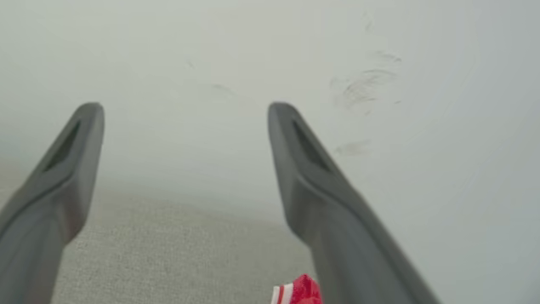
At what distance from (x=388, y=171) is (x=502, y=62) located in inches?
8.22

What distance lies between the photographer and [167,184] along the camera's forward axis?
0.634m

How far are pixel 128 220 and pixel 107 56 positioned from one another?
0.829 ft

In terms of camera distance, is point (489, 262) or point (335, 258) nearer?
point (335, 258)

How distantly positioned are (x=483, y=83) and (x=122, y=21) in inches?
19.48

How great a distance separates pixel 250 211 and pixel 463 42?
0.379 meters

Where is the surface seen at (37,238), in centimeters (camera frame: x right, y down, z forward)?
(-4.1, 1.6, 7.0)

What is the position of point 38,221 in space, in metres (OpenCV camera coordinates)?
(-0.042, 0.013, 0.072)

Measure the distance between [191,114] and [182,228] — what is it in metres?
0.216

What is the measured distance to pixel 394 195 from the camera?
0.694 meters

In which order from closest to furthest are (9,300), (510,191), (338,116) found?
(9,300) → (338,116) → (510,191)

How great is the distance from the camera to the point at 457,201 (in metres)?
0.713

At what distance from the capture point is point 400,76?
0.597m

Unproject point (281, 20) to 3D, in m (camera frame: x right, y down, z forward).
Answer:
(0.016, -0.172, 0.537)

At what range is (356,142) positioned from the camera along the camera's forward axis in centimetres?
63.9

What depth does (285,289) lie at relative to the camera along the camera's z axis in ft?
1.110

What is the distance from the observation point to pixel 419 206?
27.91 inches

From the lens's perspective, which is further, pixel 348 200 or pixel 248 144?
pixel 248 144

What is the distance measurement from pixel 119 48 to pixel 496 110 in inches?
20.76

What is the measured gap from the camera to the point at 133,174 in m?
0.618

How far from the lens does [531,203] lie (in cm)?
73.0

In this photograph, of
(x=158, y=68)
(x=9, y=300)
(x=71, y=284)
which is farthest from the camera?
(x=158, y=68)
